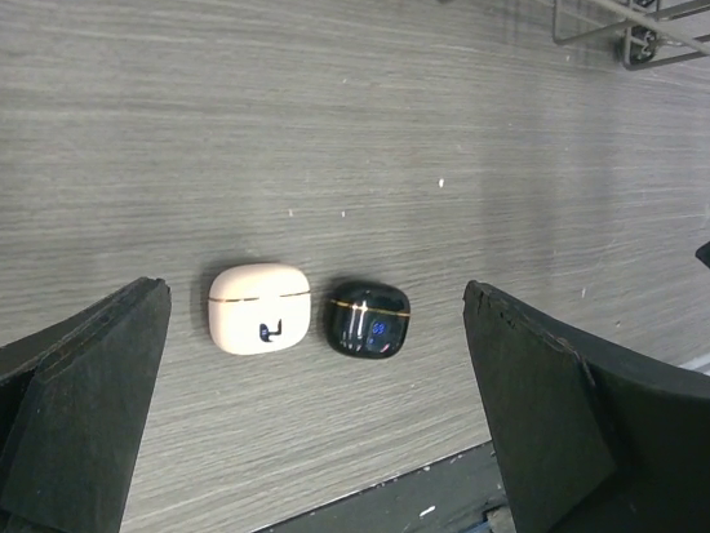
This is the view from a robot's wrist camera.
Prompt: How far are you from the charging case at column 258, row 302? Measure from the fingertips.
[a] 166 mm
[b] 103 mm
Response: b

